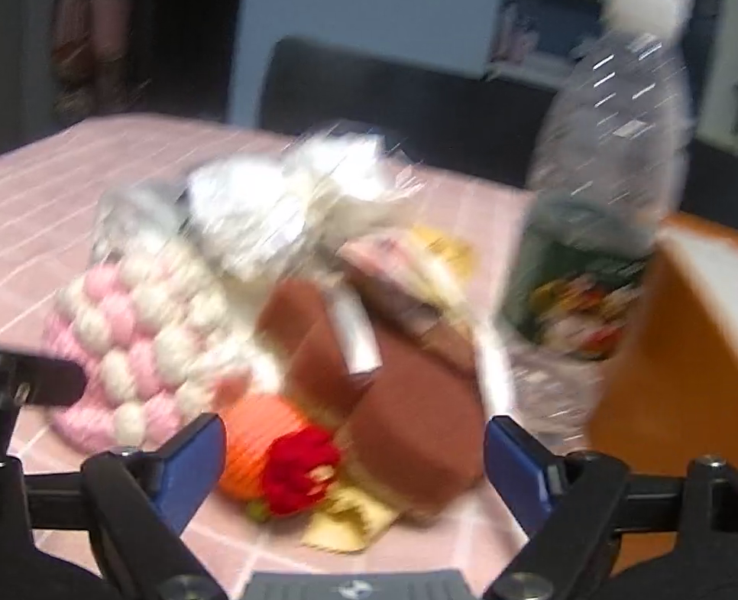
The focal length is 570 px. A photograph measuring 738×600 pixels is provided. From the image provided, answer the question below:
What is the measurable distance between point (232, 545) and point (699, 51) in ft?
7.647

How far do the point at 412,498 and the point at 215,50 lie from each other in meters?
3.656

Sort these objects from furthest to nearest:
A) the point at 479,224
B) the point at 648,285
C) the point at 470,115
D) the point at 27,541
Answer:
1. the point at 470,115
2. the point at 479,224
3. the point at 648,285
4. the point at 27,541

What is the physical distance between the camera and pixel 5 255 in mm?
361

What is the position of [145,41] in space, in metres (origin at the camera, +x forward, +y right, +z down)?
(2.735, -1.216, -1.405)

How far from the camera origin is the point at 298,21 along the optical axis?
6.277ft

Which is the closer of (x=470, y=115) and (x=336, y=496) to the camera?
(x=336, y=496)

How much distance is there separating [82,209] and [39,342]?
0.672ft

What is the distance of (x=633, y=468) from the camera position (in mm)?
216

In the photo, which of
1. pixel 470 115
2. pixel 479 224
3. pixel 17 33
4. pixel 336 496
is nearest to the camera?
pixel 336 496

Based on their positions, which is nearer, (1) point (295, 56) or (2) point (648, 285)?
(2) point (648, 285)

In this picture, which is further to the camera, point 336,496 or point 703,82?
point 703,82

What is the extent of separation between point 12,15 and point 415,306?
2812 mm

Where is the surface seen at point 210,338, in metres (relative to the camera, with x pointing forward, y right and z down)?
(0.231, -0.065, 0.016)

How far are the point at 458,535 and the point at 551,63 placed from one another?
2469mm

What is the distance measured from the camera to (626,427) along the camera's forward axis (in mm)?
238

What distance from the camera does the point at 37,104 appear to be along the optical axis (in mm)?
2429

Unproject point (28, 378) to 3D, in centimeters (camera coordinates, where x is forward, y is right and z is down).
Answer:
(15.9, -10.9, 2.6)

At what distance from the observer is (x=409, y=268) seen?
26.7 cm

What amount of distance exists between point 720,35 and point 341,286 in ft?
6.728

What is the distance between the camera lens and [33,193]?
18.40 inches

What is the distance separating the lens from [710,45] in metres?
1.691

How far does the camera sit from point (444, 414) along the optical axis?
231 millimetres
